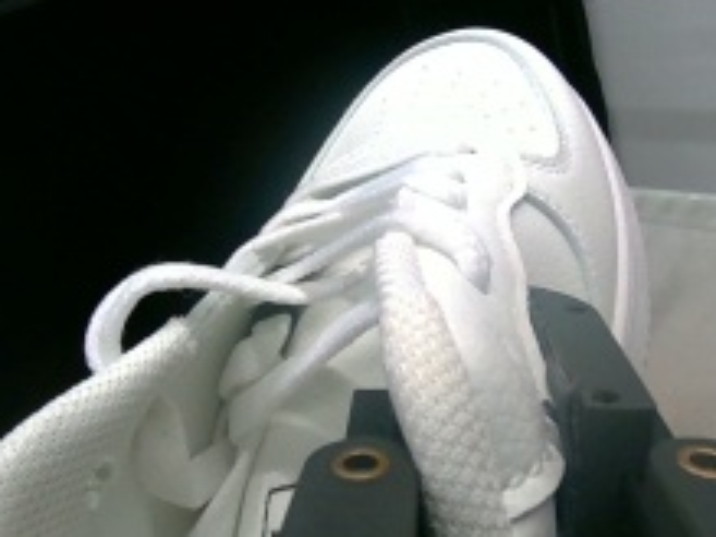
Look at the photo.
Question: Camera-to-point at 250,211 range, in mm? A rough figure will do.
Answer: 1300

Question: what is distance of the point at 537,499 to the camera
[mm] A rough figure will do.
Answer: 74

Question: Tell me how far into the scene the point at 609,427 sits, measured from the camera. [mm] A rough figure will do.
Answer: 73

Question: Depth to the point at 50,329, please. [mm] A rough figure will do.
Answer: 1108

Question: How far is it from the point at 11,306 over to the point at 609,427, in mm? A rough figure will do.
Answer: 1116

